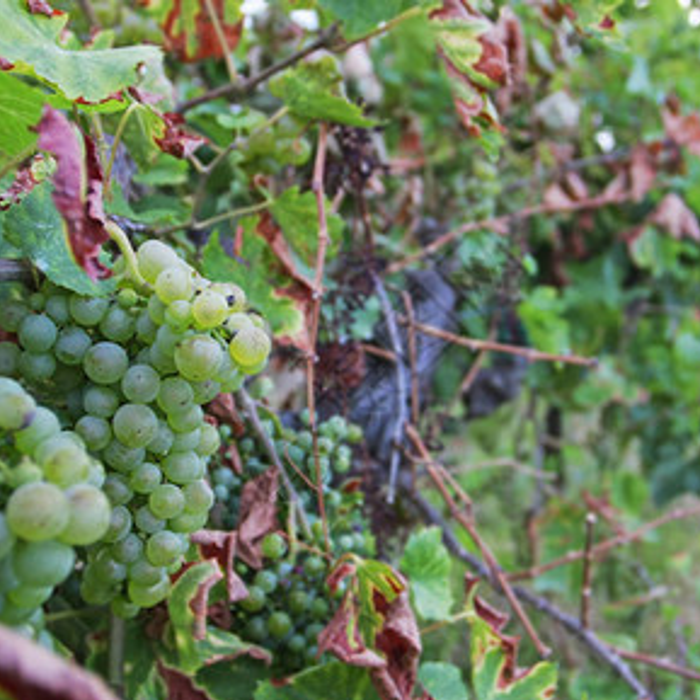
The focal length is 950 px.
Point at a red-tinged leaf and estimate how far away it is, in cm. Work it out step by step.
Pixel: (76, 190)
Edge pixels: (54, 110), (98, 277)
Apparent size = sqrt((98 - 54)^2 + (277 - 110)^2) = 173 px
True size: about 5.7 cm
Depth = focal length * true size / apparent size = 950 * 5.7 / 173 = 31.3 cm
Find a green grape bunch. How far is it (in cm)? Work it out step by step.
Pixel: (136, 405)
Edge pixels: (141, 245), (146, 604)
Apparent size = sqrt((146 - 141)^2 + (604 - 245)^2) = 359 px
True size: about 13.2 cm
Depth = focal length * true size / apparent size = 950 * 13.2 / 359 = 34.9 cm
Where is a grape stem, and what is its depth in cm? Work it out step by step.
Pixel: (127, 253)
Edge pixels: (110, 221), (144, 287)
Apparent size = sqrt((144 - 110)^2 + (287 - 221)^2) = 74 px
True size: about 2.8 cm
Depth = focal length * true size / apparent size = 950 * 2.8 / 74 = 35.9 cm
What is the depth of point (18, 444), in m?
0.288
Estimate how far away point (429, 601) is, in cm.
53.3
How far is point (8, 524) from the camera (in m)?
0.268
